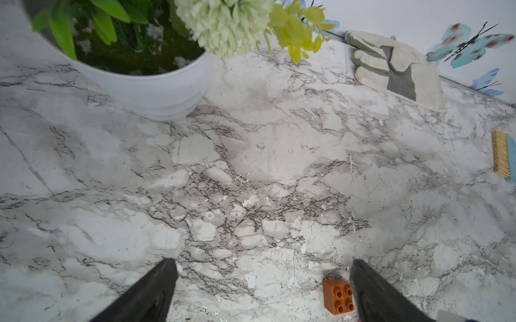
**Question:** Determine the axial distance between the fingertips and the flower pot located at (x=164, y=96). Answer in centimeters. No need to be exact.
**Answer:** 10 cm

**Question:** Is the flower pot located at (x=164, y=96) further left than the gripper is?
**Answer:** yep

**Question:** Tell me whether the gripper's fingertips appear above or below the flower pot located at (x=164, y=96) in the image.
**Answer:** below

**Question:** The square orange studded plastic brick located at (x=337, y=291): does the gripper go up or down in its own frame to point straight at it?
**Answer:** down

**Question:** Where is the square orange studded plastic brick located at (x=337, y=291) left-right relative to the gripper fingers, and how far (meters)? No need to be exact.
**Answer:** right: 0.10 m

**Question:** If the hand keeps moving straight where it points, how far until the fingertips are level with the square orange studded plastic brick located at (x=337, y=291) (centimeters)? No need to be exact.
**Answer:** 8 cm

